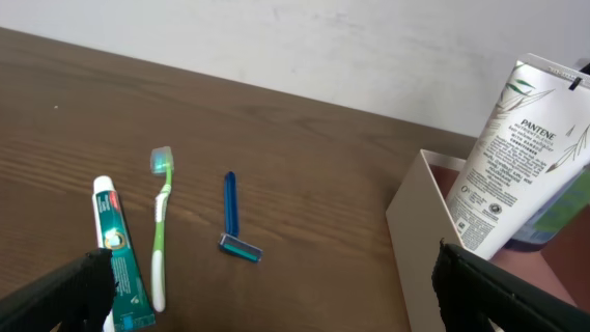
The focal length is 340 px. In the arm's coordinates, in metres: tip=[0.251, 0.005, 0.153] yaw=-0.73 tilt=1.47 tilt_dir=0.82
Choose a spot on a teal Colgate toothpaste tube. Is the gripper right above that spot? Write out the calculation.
Teal Colgate toothpaste tube: at (131, 316)
Spot straight below the gripper: below the picture
Gap right in the picture: about -0.057 m
Gap up in the picture: about 0.068 m
Picture right, in the arm's axes = (cos(yaw), sin(yaw)) = (cos(-0.73), sin(-0.73)) = (0.745, -0.667)
Picture up, in the arm's axes = (-sin(yaw), cos(yaw)) = (0.667, 0.745)
Move = gap right * picture right + gap up * picture up = -0.057 * (0.745, -0.667) + 0.068 * (0.667, 0.745) = (0.003, 0.089) m
Goal = tip + move = (0.251, 0.005) + (0.003, 0.089) = (0.254, 0.094) m
Distance to move = sqrt(0.003^2 + 0.089^2) = 0.089 m
Lined up (within 0.02 m)? 0.089 >= 0.02, so no
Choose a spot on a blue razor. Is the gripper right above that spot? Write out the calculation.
Blue razor: at (231, 245)
Spot straight below the gripper: below the picture
Gap right in the picture: about 0.005 m
Gap up in the picture: about 0.143 m
Picture right, in the arm's axes = (cos(yaw), sin(yaw)) = (cos(-0.73), sin(-0.73)) = (0.745, -0.667)
Picture up, in the arm's axes = (-sin(yaw), cos(yaw)) = (0.667, 0.745)
Move = gap right * picture right + gap up * picture up = 0.005 * (0.745, -0.667) + 0.143 * (0.667, 0.745) = (0.099, 0.103) m
Goal = tip + move = (0.251, 0.005) + (0.099, 0.103) = (0.350, 0.108) m
Distance to move = sqrt(0.099^2 + 0.103^2) = 0.143 m
Lined up (within 0.02 m)? 0.143 >= 0.02, so no
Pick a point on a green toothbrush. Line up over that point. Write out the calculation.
Green toothbrush: at (163, 157)
Spot straight below the gripper: below the picture
Gap right in the picture: about -0.083 m
Gap up in the picture: about 0.243 m
Picture right, in the arm's axes = (cos(yaw), sin(yaw)) = (cos(-0.73), sin(-0.73)) = (0.745, -0.667)
Picture up, in the arm's axes = (-sin(yaw), cos(yaw)) = (0.667, 0.745)
Move = gap right * picture right + gap up * picture up = -0.083 * (0.745, -0.667) + 0.243 * (0.667, 0.745) = (0.100, 0.236) m
Goal = tip + move = (0.251, 0.005) + (0.100, 0.236) = (0.351, 0.241) m
Distance to move = sqrt(0.100^2 + 0.236^2) = 0.256 m
Lined up before moving (within 0.02 m)? 0.256 >= 0.02, so no
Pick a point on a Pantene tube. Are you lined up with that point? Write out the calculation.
Pantene tube: at (536, 145)
Spot straight below the gripper: below the picture
Gap right in the picture: about 0.189 m
Gap up in the picture: about 0.131 m
Picture right, in the arm's axes = (cos(yaw), sin(yaw)) = (cos(-0.73), sin(-0.73)) = (0.745, -0.667)
Picture up, in the arm's axes = (-sin(yaw), cos(yaw)) = (0.667, 0.745)
Move = gap right * picture right + gap up * picture up = 0.189 * (0.745, -0.667) + 0.131 * (0.667, 0.745) = (0.228, -0.028) m
Goal = tip + move = (0.251, 0.005) + (0.228, -0.028) = (0.479, -0.023) m
Distance to move = sqrt(0.228^2 + (-0.028)^2) = 0.230 m
Lined up (within 0.02 m)? 0.230 >= 0.02, so no
